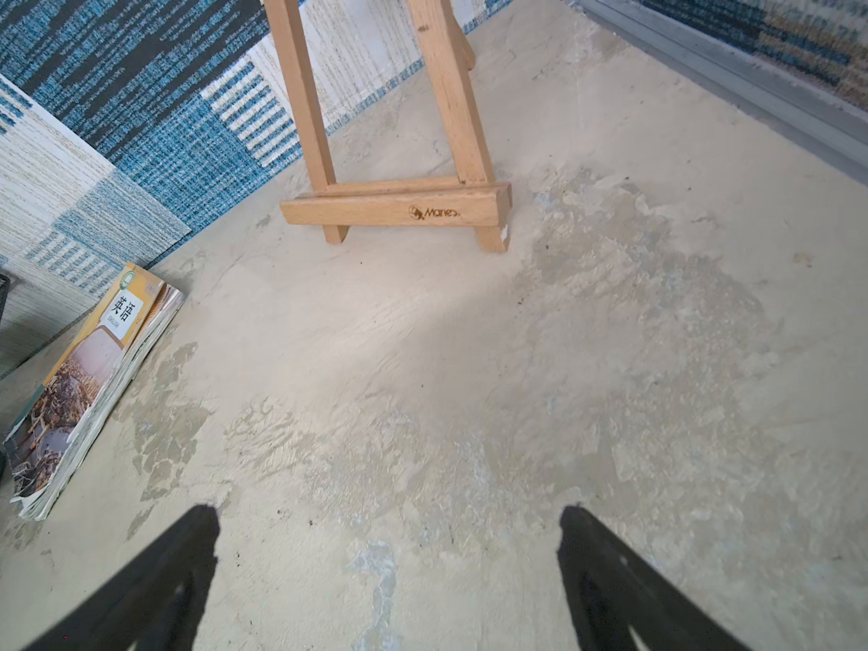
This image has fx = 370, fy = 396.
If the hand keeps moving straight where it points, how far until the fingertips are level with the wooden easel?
17 centimetres
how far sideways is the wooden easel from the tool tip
right: 5 centimetres
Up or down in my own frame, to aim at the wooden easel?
up
